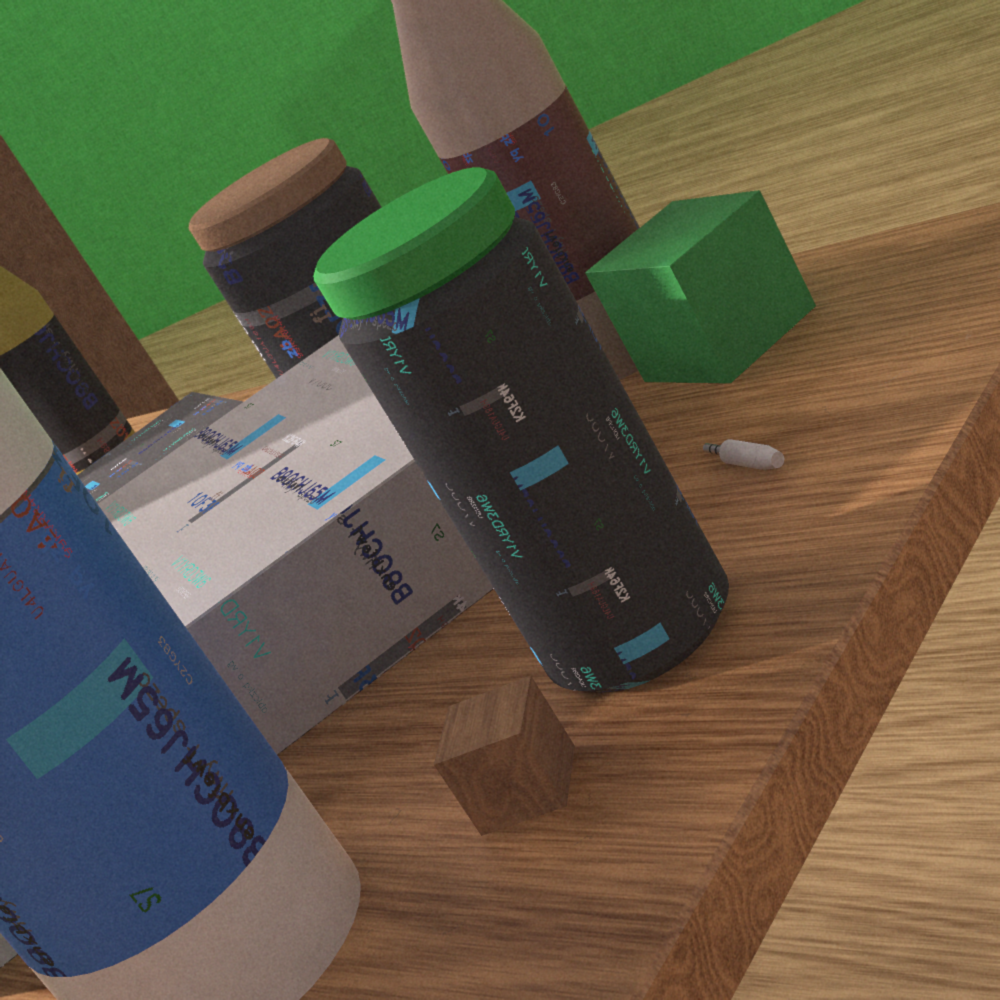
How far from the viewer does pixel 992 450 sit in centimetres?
54.5

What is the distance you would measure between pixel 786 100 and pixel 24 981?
3.25 m

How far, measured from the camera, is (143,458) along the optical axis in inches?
33.16

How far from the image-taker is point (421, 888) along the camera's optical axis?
47.2 centimetres

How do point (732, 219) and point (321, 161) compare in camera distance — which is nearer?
point (732, 219)

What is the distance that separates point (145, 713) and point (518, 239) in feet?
0.53

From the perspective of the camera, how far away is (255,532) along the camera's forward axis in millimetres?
605

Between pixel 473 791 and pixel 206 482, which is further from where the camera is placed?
pixel 206 482

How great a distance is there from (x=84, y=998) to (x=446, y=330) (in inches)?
7.96

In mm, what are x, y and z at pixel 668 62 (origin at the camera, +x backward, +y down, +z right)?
(-4072, -1055, 406)

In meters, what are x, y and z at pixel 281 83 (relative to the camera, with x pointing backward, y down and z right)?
(-4.303, -1.061, -0.557)

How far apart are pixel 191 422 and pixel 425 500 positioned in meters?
0.30

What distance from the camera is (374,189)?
440.3 centimetres

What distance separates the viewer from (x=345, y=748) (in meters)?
0.56

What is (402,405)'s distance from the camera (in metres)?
0.47

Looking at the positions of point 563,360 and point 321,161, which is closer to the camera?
point 563,360

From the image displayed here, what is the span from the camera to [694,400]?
65.9 centimetres

